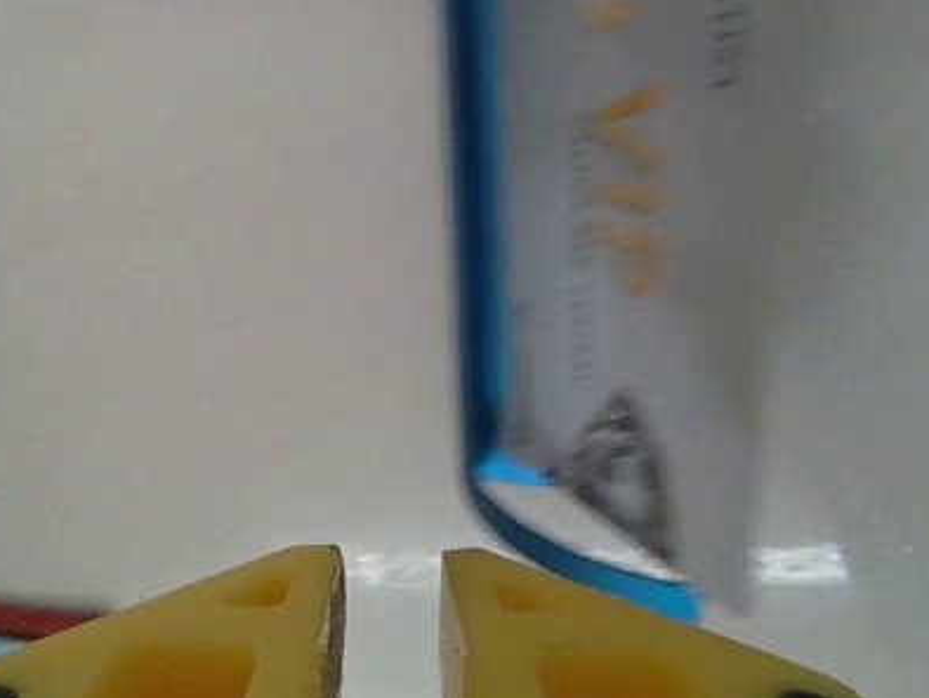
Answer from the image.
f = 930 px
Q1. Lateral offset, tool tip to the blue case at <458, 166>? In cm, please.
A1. right: 1 cm

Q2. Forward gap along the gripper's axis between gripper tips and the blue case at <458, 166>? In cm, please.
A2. 7 cm

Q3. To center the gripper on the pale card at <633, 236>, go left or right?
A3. right

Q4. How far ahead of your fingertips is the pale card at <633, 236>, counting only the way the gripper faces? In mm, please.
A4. 37 mm

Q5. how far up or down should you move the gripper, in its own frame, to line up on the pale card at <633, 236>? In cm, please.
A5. up: 2 cm

